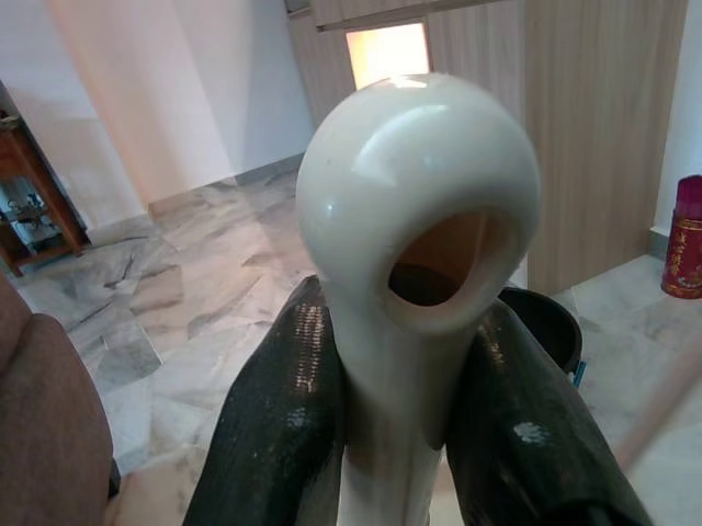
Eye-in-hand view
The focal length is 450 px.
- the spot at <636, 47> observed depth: 1.025 m
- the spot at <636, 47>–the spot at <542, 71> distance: 0.258 m
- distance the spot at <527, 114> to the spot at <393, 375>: 1.069 m
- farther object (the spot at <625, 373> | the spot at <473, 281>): the spot at <625, 373>
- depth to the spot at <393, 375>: 0.062 m
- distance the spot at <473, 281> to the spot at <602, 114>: 1.221 m
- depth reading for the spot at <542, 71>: 0.968 m
